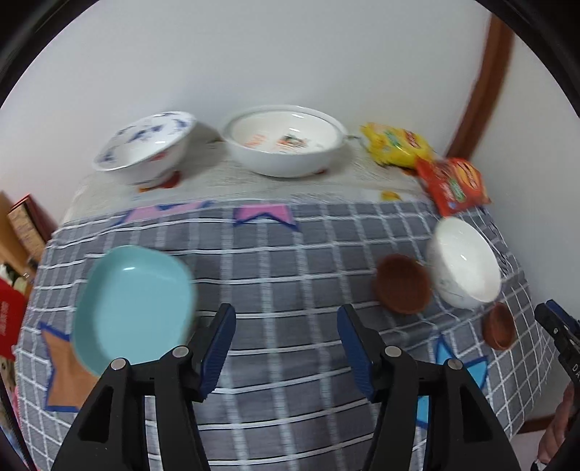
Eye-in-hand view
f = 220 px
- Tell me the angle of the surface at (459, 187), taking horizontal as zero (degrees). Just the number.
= 19
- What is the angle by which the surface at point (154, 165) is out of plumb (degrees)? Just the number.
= 24
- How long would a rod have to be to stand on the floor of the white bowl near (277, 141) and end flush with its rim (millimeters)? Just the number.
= 55
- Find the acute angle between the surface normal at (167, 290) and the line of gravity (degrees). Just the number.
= 27
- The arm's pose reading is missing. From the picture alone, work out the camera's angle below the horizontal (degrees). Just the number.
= 52
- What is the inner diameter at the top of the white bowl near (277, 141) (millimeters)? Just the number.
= 187
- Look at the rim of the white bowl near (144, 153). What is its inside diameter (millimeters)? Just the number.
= 166
